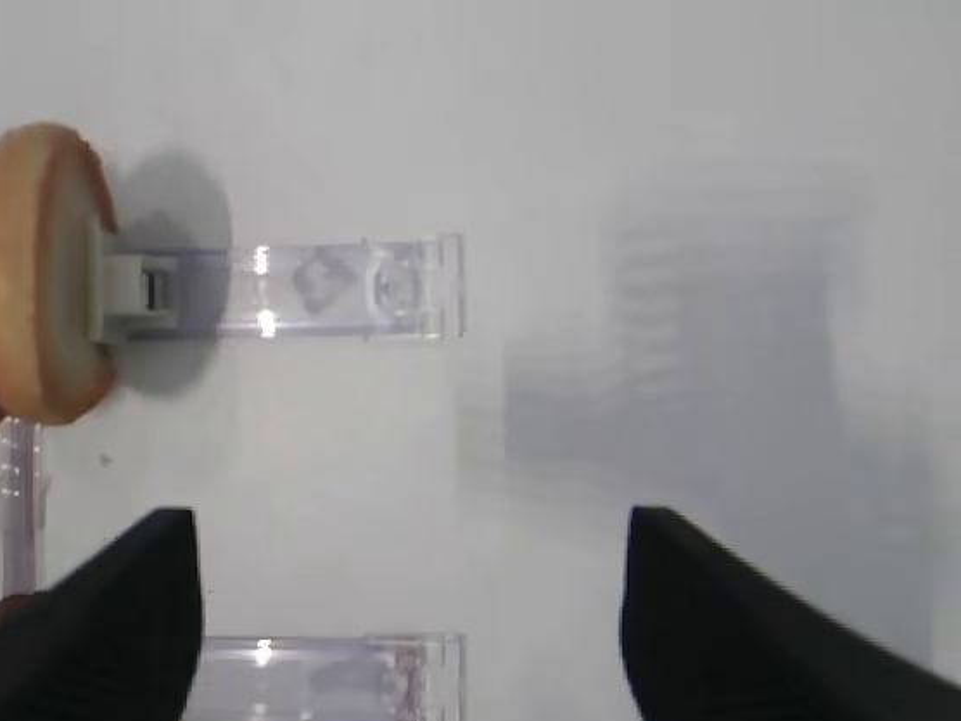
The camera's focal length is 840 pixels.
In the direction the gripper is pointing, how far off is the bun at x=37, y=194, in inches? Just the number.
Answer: 5.3
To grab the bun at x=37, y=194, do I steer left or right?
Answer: left
